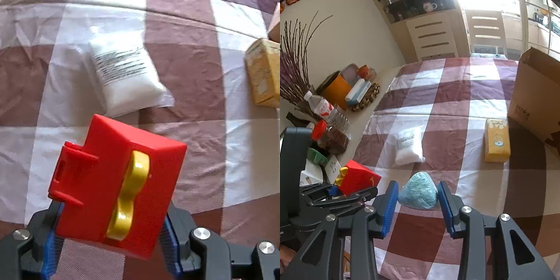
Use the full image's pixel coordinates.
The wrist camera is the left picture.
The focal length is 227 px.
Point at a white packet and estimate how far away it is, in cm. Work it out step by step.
Location: (128, 74)
Edges: (97, 79), (154, 66)
Span in the image = √((154 - 97)² + (79 - 66)²) = 58 px
Actual span ≈ 5.8 cm
Distance from the camera = focal length · actual span / span in the image = 227 · 5.8 / 58 = 22.7 cm
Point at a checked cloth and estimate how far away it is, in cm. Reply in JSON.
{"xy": [117, 8], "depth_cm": 27.3}
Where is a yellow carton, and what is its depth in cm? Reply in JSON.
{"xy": [270, 72], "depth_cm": 21.9}
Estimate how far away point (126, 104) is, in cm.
21.3
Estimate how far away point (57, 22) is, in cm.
26.3
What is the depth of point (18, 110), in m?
0.23
